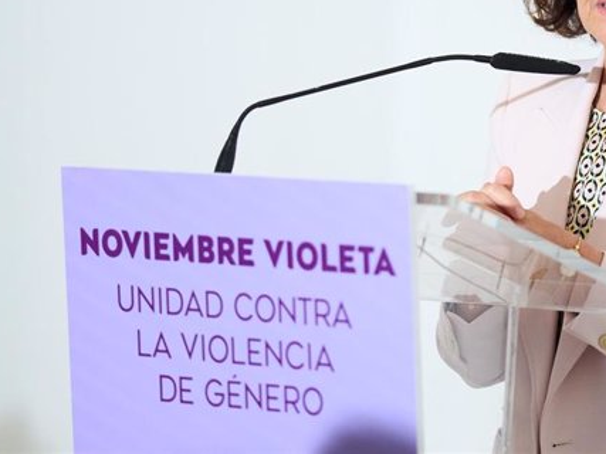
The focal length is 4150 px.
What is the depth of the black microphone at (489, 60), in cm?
406.8
